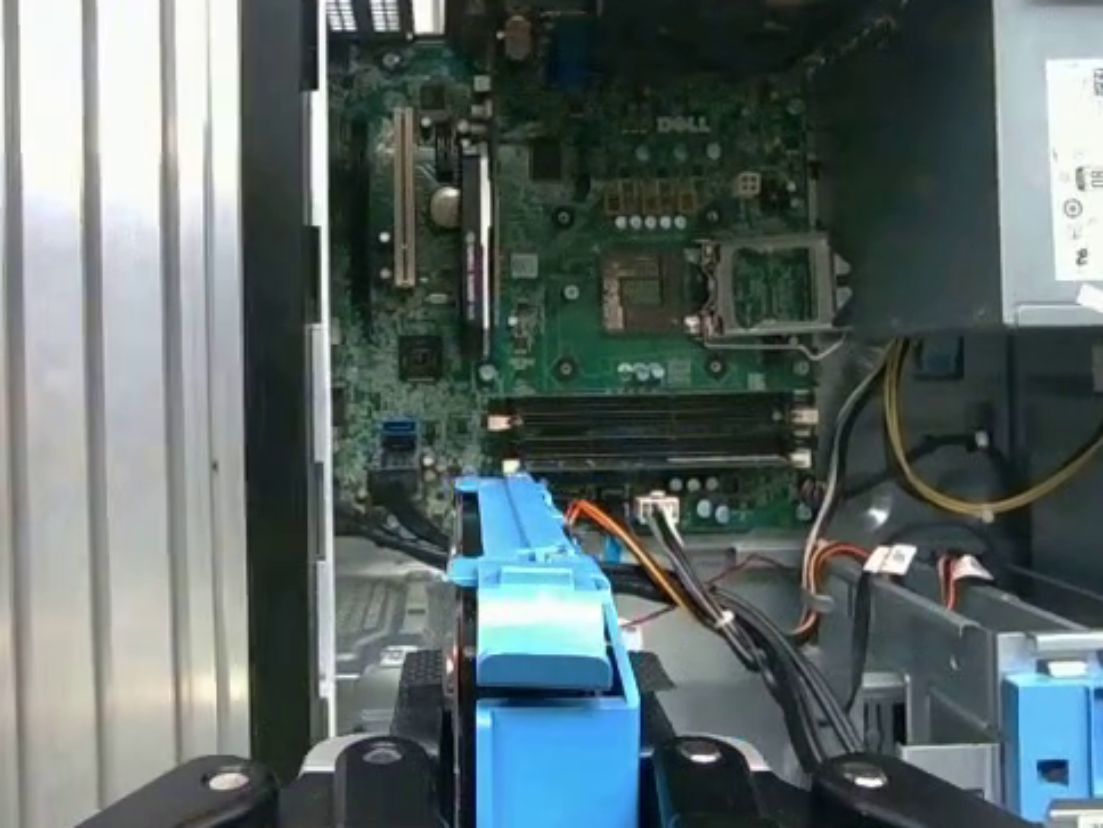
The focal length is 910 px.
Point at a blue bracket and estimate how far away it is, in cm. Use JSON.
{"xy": [554, 676], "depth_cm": 12.0}
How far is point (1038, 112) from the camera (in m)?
0.313
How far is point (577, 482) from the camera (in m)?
0.432
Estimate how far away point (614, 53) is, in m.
0.376
